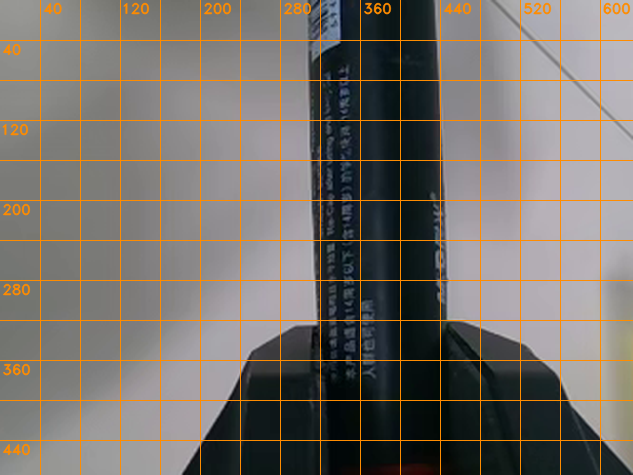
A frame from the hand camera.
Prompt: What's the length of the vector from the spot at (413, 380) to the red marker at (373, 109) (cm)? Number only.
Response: 3.3

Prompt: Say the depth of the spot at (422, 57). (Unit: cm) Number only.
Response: 9.7

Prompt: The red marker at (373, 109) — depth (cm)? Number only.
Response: 9.3

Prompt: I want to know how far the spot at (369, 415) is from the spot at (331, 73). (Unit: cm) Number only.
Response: 4.3

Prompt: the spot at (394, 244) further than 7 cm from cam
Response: yep

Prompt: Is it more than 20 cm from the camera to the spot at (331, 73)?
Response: nope

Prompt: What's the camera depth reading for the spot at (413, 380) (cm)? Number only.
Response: 8.5

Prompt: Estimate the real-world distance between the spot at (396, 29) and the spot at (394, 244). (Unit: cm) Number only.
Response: 2.7

